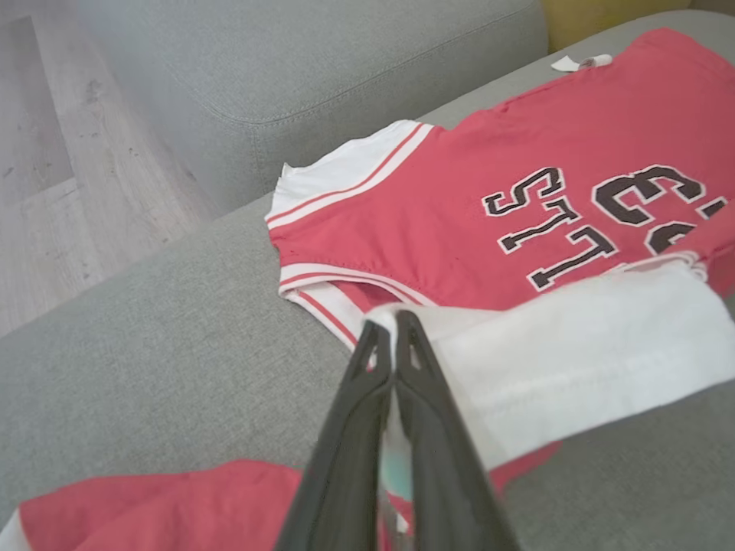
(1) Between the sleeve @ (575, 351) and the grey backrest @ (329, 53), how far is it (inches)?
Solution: 20.6 inches
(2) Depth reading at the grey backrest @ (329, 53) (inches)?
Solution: 19.9 inches
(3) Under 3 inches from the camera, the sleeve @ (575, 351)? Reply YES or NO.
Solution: NO
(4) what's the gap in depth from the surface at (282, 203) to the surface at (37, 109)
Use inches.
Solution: 36.6 inches
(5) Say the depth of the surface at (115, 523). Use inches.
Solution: 6.3 inches
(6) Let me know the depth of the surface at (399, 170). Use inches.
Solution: 11.7 inches
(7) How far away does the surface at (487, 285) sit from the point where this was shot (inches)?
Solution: 8.8 inches
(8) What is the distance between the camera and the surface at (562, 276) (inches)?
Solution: 8.6 inches
